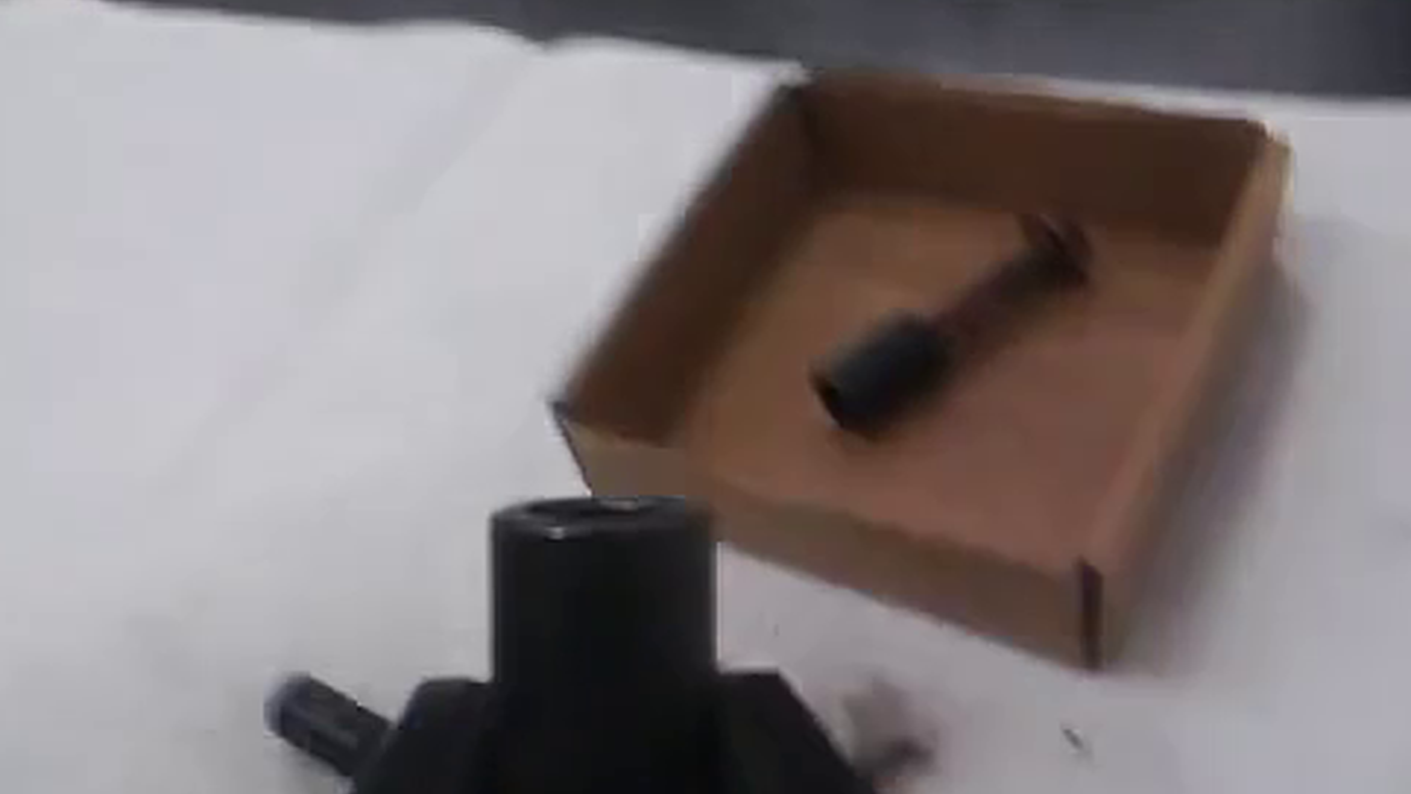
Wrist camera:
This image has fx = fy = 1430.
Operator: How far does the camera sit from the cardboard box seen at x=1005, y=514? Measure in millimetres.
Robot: 383 millimetres
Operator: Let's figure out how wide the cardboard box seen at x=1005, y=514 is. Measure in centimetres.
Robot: 15.7 centimetres
